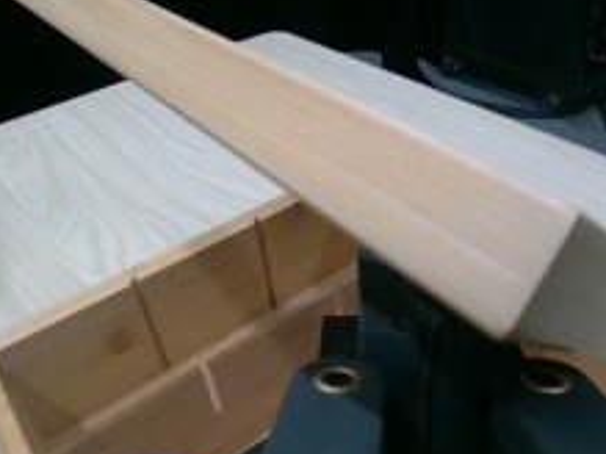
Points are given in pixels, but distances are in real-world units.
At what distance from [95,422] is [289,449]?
287 millimetres

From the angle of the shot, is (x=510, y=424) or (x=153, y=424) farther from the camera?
(x=153, y=424)

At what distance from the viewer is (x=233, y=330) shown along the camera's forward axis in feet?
1.15

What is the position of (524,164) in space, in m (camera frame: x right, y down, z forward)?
(0.179, -0.050, 0.474)

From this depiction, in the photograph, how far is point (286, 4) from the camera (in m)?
1.52

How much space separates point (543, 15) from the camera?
1.66m

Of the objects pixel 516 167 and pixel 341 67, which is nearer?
pixel 516 167

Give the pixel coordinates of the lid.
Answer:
[322,148]

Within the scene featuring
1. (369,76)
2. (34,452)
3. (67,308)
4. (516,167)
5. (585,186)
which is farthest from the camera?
(369,76)

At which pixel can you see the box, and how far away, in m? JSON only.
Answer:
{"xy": [114, 355], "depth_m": 0.309}

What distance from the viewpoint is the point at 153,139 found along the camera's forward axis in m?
0.57

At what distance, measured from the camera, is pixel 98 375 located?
0.31 m

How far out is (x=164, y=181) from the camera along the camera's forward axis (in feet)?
1.69

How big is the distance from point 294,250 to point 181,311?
0.07 m

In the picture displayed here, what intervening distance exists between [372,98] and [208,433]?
16.08 inches

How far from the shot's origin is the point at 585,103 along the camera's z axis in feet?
5.80

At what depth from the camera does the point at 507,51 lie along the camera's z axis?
1.77 meters

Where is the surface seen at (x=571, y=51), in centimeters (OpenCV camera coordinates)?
(76.9, -50.3, 167.1)
